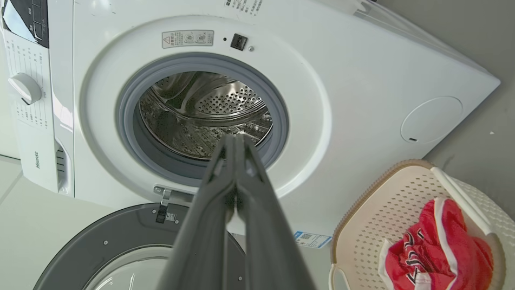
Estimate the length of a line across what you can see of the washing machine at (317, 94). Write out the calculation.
True size: about 88.2 cm
Edge pixels: (16, 128), (491, 75)
Size in pixels = sqrt((491 - 16)^2 + (128 - 75)^2) = 478 px
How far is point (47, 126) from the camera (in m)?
0.522
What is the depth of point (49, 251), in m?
1.067
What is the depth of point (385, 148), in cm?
53.4
